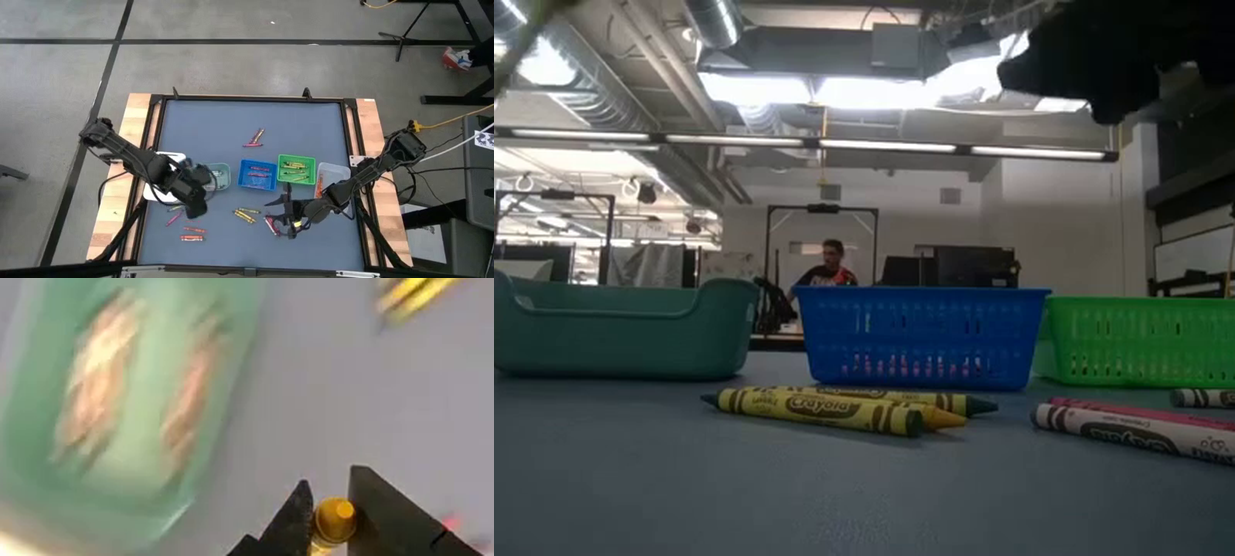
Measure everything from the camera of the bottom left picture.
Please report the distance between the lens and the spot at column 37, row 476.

Around 30.1 cm.

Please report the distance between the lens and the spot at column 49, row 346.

Around 30.1 cm.

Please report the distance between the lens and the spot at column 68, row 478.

Around 29.7 cm.

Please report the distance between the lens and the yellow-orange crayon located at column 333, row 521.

Around 8.9 cm.

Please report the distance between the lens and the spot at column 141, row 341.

Around 30.0 cm.

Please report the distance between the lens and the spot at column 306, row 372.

Around 30.5 cm.

